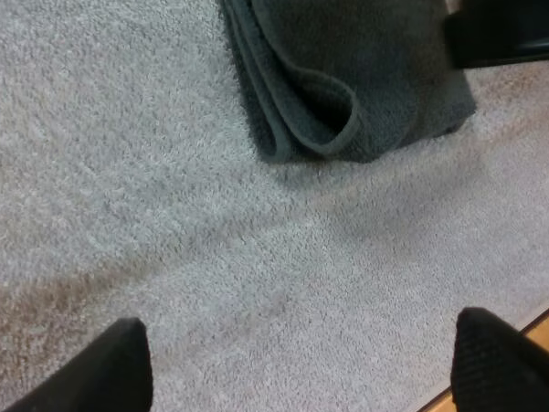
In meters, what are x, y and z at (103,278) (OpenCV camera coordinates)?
(-0.077, 0.033, 0.253)

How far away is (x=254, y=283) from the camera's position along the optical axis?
0.29 metres

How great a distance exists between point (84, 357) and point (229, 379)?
0.20 meters

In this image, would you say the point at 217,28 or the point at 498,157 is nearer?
the point at 217,28

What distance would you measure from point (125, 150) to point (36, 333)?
0.295 ft

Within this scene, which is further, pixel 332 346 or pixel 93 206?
pixel 332 346

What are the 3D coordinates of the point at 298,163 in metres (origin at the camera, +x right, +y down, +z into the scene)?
(0.013, -0.024, 0.311)

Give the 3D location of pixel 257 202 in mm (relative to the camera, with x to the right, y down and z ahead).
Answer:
(-9, -2, 296)

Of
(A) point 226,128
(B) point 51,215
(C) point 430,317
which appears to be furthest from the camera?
(C) point 430,317

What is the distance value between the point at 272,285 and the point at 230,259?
0.092 feet

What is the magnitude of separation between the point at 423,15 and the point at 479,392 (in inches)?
10.85

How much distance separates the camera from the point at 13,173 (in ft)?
0.79

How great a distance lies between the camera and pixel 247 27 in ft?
0.94

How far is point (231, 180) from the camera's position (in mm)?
290

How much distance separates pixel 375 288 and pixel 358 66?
0.13 metres

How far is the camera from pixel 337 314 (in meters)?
0.31

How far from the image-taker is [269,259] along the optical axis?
0.30m

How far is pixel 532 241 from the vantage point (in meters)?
0.40

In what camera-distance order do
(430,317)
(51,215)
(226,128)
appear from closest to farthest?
(51,215) < (226,128) < (430,317)

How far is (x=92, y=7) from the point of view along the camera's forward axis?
265 millimetres

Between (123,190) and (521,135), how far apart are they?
0.963 ft

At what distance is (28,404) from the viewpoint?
2.84 inches

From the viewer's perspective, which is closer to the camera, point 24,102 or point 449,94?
point 24,102
